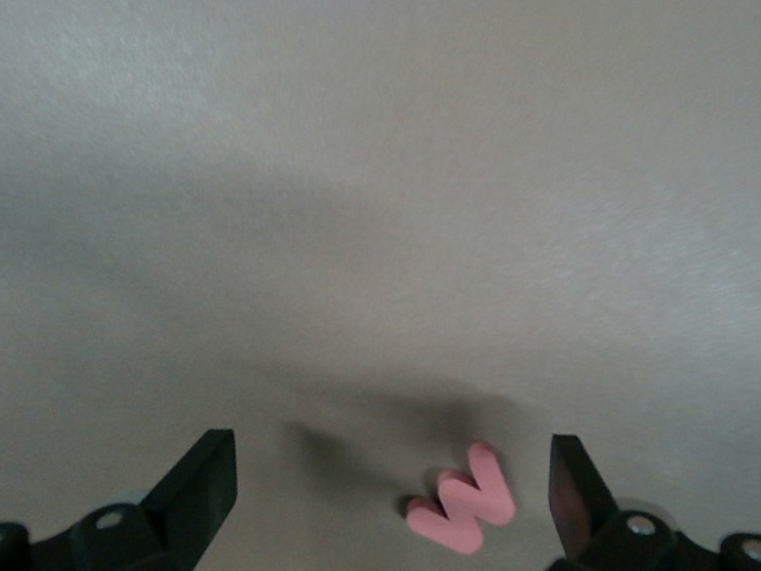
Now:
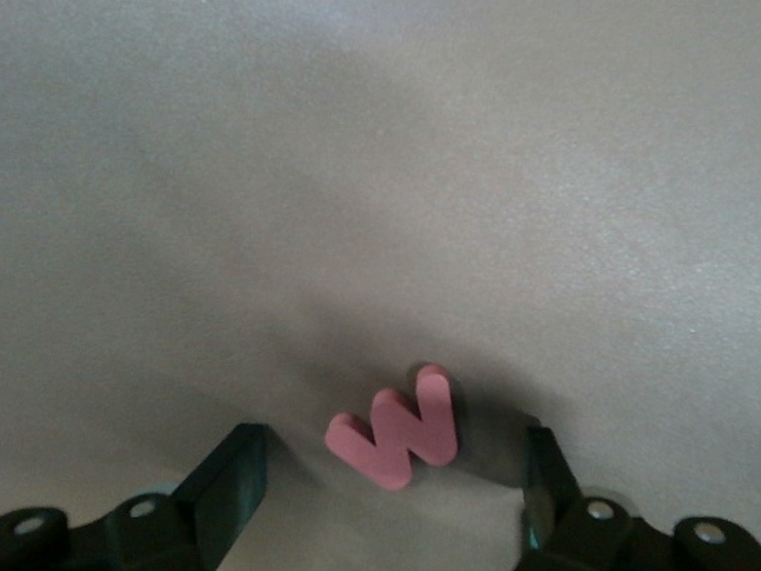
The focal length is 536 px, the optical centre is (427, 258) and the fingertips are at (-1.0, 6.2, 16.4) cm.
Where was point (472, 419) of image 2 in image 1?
[520, 479]
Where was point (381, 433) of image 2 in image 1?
[451, 508]
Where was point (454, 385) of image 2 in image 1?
[499, 455]
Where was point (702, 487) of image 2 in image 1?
[725, 495]
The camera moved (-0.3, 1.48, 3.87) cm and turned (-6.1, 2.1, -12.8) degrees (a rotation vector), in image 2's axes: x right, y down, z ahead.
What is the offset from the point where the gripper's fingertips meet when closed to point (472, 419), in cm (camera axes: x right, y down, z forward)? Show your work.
Match in image 1: (520, 479)
Lens distortion: small
Without the rotation = (520, 479) rotated by (6.1, -2.1, 12.8) degrees = (454, 427)
Parallax in x = 454 − 472 = -18 px
Pixels from centre = 454 − 427 = 27 px
Depth = (focal length × move right − pixels from centre × move ahead) / parallax = (536 × (-0.3) − 27 × 3.87) / (-18) = (-160.8 − 104.49) / (-18) = -265.29 / (-18) = 14.7 cm
Right of the camera = (x − centre x) × depth / focal length = (472 − 427) × 14.7 / 536 = 1.2 cm
Down from the camera = (y − centre y) × depth / focal length = (419 − 258) × 14.7 / 536 = 4.4 cm
Offset = (right, down, depth) − fingertips = (1.2, 4.4, 14.7) − (-1.0, 6.2, 16.4) = (2.2, -1.8, -1.7) cm
Between the fingers? no
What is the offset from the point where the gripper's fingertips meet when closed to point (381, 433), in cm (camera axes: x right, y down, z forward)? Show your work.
Match in image 1: (451, 508)
Lens distortion: small
Without the rotation = (451, 508) rotated by (6.1, -2.1, 12.8) degrees = (383, 439)
Parallax in y = 439 − 433 = 6 px, too small to triangulate
Estimated depth ≈ 14.3 cm
Right of the camera = (x − centre x) × depth / focal length = (381 − 427) × 14.3 / 536 = -1.2 cm
Down from the camera = (y − centre y) × depth / focal length = (433 − 258) × 14.3 / 536 = 4.7 cm
Offset = (right, down, depth) − fingertips = (-1.2, 4.7, 14.3) − (-1.0, 6.2, 16.4) = (-0.2, -1.5, -2.1) cm
Between the fingers? maybe
